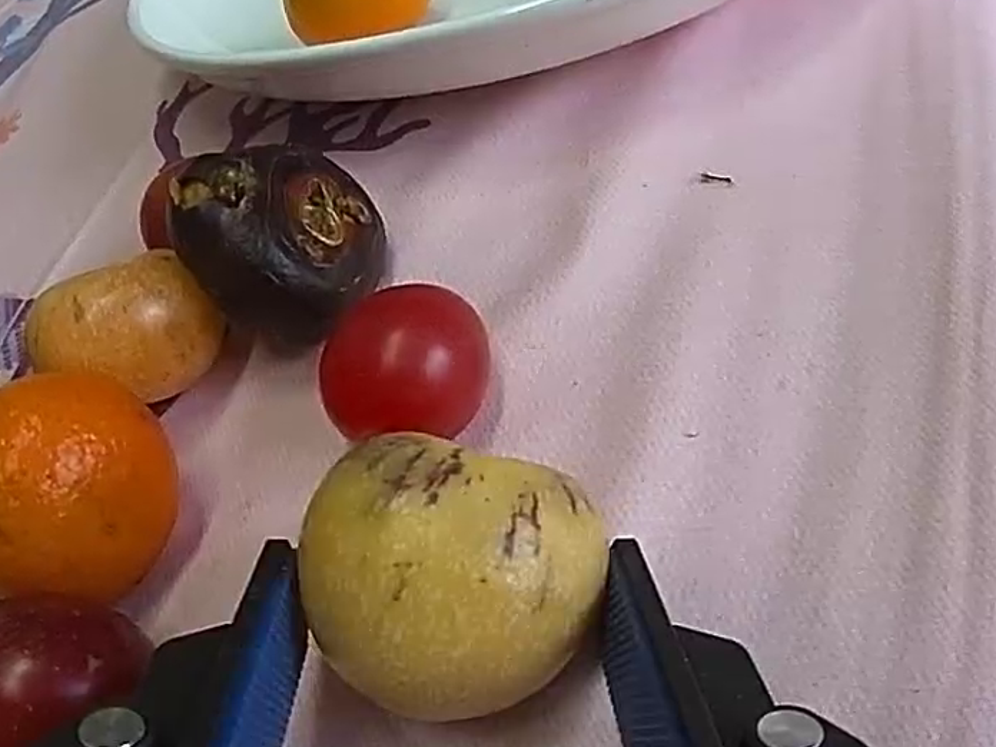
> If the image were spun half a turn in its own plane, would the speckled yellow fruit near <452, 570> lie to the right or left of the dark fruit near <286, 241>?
left
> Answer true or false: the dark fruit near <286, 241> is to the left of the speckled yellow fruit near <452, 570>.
true
